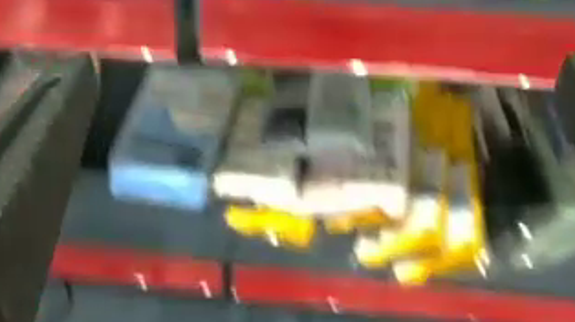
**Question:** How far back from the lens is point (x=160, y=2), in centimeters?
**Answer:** 34.0

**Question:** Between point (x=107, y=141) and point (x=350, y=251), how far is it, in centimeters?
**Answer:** 33.8

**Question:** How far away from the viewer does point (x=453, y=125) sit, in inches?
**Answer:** 29.1

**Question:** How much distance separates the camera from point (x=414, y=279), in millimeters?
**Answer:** 688

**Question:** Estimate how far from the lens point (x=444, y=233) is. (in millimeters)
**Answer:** 679

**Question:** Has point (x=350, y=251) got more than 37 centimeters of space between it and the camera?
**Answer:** Yes.

